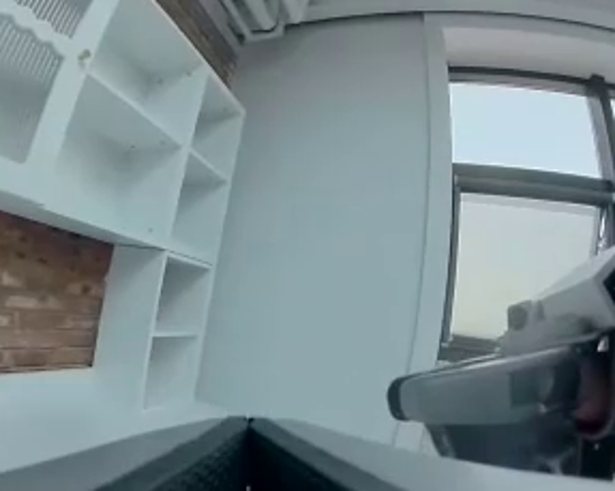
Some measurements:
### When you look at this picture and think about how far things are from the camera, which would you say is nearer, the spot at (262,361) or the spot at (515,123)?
spot at (262,361)

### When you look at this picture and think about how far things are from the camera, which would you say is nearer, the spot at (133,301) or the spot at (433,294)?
spot at (133,301)

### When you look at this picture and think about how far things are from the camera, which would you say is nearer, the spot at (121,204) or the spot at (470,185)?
spot at (121,204)

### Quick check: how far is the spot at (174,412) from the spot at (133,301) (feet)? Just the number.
1.3

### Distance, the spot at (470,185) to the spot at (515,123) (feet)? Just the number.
1.7

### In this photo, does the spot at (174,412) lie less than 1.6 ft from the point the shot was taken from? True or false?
False

